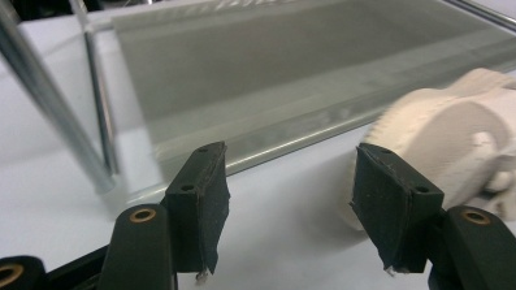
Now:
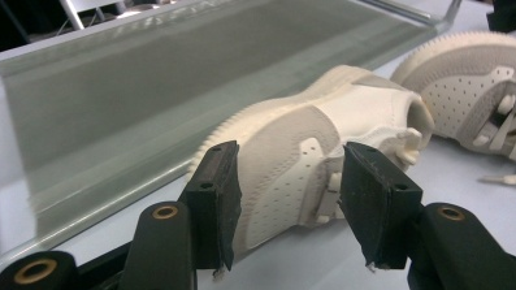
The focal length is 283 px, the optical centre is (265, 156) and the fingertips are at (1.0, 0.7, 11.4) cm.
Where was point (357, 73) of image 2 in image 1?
[504, 78]
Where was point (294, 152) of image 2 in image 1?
[469, 143]
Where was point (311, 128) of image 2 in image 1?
[482, 122]
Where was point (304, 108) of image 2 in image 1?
[468, 102]
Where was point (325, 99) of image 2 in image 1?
[483, 97]
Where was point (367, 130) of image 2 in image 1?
out of view
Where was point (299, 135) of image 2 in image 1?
[473, 127]
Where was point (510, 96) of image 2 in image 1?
out of view
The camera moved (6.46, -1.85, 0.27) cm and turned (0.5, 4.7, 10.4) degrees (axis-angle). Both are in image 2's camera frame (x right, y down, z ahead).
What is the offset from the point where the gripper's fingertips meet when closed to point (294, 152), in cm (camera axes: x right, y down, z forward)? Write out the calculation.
In image 1: (469, 143)
Lens distortion: small
Without the rotation = (469, 143) rotated by (-0.5, -4.7, -10.4) degrees = (431, 113)
Disparity in x = 431 - 294 = 137 px
Pixels from centre = 431 - 265 = 166 px
Depth = (focal length * move right - pixels from centre * move ahead) / disparity = (283 * 6.46 - 166 * 0.27) / 137 = (1828.18 - 44.82) / 137 = 1783.36 / 137 = 13.0 cm
Right of the camera = (x - centre x) * depth / focal length = (294 - 265) * 13.0 / 283 = 1.3 cm
Down from the camera = (y - centre y) * depth / focal length = (152 - 156) * 13.0 / 283 = -0.2 cm
From the fingertips = (right, down, depth) - fingertips = (1.3, -0.2, 13.0) - (1.0, 0.7, 11.4) = (0.3, -0.9, 1.6) cm
Would the fingertips close on that exact spot? no
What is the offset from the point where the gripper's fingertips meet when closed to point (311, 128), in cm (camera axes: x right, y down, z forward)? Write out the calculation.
In image 1: (482, 122)
Lens distortion: small
Without the rotation = (482, 122) rotated by (-0.5, -4.7, -10.4) degrees = (438, 92)
Disparity in x = 438 - 311 = 127 px
Pixels from centre = 438 - 265 = 173 px
Depth = (focal length * move right - pixels from centre * move ahead) / disparity = (283 * 6.46 - 173 * 0.27) / 127 = (1828.18 - 46.71) / 127 = 1781.47 / 127 = 14.0 cm
Right of the camera = (x - centre x) * depth / focal length = (311 - 265) * 14.0 / 283 = 2.3 cm
Down from the camera = (y - centre y) * depth / focal length = (128 - 156) * 14.0 / 283 = -1.4 cm
From the fingertips = (right, down, depth) - fingertips = (2.3, -1.4, 14.0) - (1.0, 0.7, 11.4) = (1.3, -2.1, 2.6) cm
Would the fingertips close on that exact spot? no
